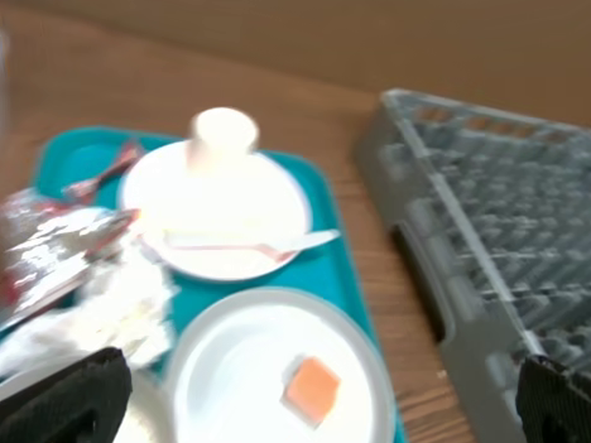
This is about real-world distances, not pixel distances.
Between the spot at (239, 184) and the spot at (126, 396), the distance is 33 centimetres.
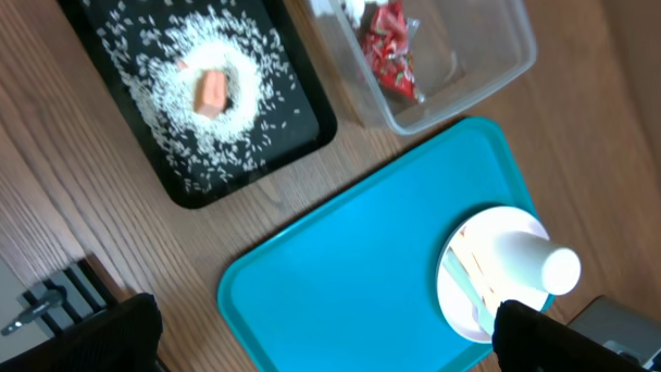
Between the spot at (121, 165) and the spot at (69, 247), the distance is 10 centimetres.
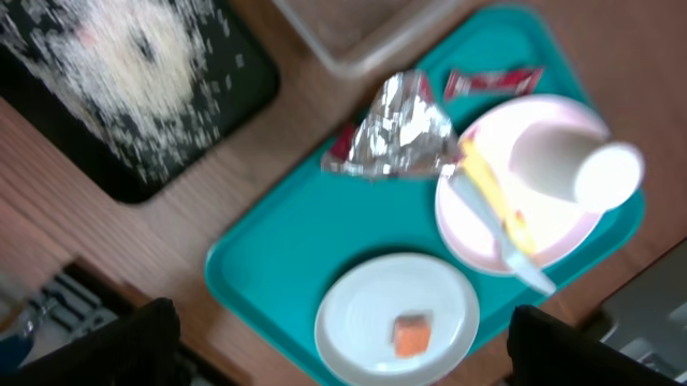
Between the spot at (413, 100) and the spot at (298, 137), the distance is 11 centimetres.
